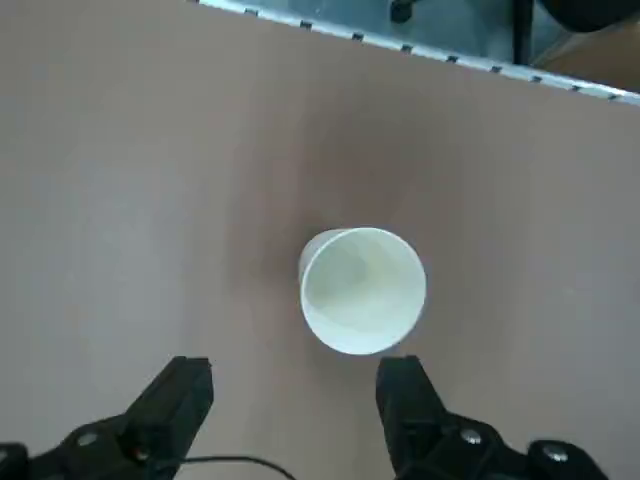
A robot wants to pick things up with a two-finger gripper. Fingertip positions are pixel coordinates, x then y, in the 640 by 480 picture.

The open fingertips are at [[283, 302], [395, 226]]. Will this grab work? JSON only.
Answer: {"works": true}

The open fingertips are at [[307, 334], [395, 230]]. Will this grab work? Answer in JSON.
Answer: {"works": true}

